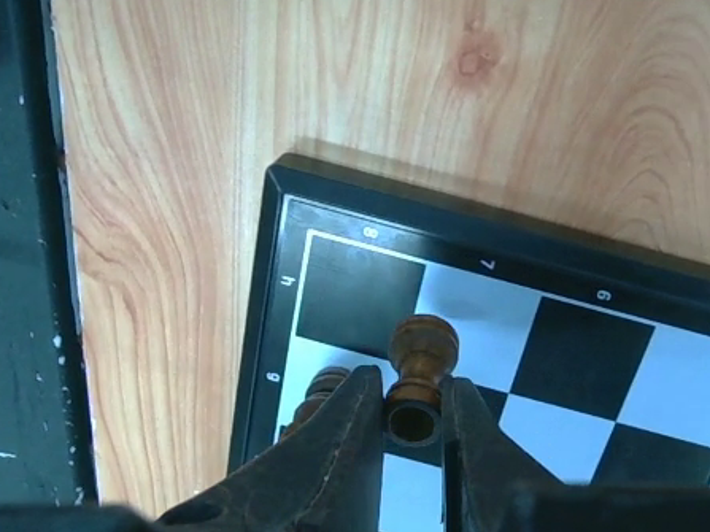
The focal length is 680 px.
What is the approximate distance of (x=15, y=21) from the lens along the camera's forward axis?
0.201 m

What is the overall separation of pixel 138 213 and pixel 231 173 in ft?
0.109

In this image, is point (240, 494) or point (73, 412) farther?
point (73, 412)

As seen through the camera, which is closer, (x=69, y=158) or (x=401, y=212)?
(x=401, y=212)

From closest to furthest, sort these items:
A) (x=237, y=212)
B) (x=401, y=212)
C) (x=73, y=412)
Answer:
1. (x=401, y=212)
2. (x=237, y=212)
3. (x=73, y=412)

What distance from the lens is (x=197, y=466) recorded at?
0.809 ft

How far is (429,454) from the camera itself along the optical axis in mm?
202

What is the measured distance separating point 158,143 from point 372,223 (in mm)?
69

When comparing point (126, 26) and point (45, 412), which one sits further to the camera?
point (45, 412)

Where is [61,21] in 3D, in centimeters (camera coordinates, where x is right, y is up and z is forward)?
(-7.8, 6.6, 19.8)

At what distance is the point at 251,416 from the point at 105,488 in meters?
0.086

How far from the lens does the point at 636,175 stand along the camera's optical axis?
175 millimetres

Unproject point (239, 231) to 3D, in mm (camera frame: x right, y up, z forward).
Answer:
(-33, 10, 209)

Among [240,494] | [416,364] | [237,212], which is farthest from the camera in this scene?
[237,212]

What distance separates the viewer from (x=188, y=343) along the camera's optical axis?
0.228 m

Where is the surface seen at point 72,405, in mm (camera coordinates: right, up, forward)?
(-98, -50, 250)

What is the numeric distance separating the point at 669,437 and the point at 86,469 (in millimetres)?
206

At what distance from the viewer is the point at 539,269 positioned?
0.174m

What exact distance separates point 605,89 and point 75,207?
158mm

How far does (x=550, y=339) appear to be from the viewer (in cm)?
18.0

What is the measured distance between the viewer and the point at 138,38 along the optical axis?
19.5cm

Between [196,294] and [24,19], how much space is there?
3.48 inches

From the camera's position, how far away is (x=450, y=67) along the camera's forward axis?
6.97 inches
